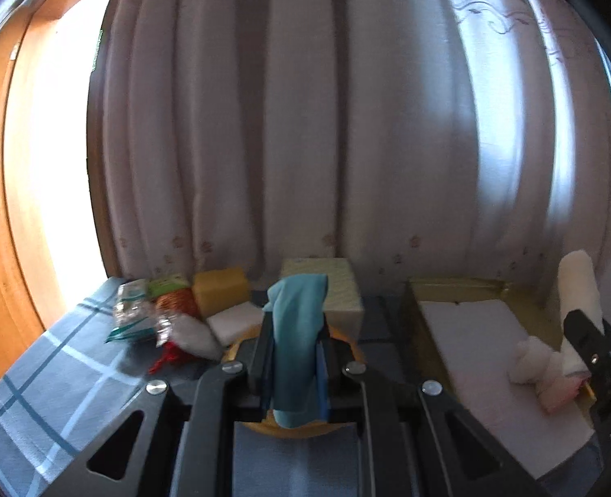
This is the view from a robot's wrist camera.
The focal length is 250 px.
Input: So how far is the point at [454, 189] from the teal cloth at [297, 329]? Roughly is fine.
Output: Just about 30 cm.
Input: Would you say the teal cloth at [297, 329] or the point at [454, 189] is farther from the camera?
Output: I think the point at [454, 189].
Input: how far away is the point at [390, 147] from the camera in this shot
Roughly is fine.
Output: Estimated at 28 cm.
Input: From the camera's point of view, is the point at [389, 410] or the point at [118, 115] farther away?
Output: That's the point at [118, 115].
Input: Let me know the depth of the point at [462, 219]. Roughly is fine.
Output: Close to 31 cm.
Input: Checking: how far is the point at [384, 282] from my camera right now? Roughly is fine.
Output: I'd say 36 cm.
Input: I want to know how far the point at [118, 137] is from the camera. Roughly is fine.
Output: Close to 25 cm.
